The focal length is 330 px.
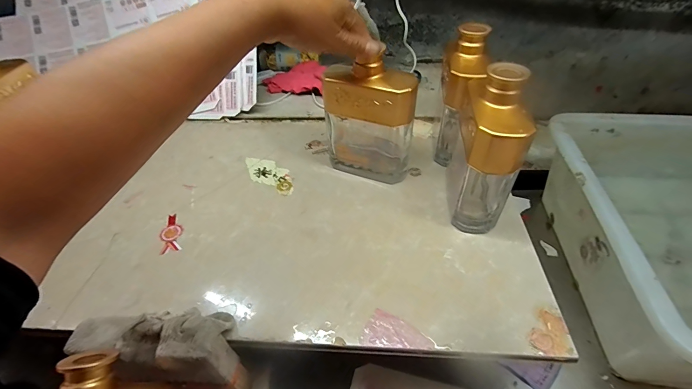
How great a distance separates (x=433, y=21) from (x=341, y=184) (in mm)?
416

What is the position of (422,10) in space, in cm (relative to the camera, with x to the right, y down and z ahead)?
(14.7, -35.3, 62.7)

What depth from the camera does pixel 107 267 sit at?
0.373 meters

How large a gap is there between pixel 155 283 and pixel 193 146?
26.1cm

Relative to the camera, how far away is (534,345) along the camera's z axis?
0.287 meters

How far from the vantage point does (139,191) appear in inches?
18.42

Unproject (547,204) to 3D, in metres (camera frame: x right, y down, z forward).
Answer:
(0.337, 0.018, 0.546)

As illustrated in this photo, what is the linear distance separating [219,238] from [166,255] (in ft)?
0.197

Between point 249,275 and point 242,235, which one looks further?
point 242,235

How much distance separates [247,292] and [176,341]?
8.0 centimetres

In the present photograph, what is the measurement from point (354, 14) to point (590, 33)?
57.7 cm

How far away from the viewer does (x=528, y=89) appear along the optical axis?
0.714 m

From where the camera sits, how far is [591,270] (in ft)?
1.327

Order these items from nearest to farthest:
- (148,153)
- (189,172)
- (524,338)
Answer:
(148,153) → (524,338) → (189,172)

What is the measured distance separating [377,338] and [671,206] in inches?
19.52

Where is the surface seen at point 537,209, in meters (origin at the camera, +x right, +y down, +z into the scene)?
(0.338, 0.026, 0.577)

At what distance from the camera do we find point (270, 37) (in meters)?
0.264

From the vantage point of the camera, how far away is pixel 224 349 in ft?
0.982

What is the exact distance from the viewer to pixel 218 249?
1.254ft

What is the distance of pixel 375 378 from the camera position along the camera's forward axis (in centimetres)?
39.8

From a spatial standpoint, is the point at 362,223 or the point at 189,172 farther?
the point at 189,172

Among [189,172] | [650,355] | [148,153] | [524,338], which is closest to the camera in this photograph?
[148,153]
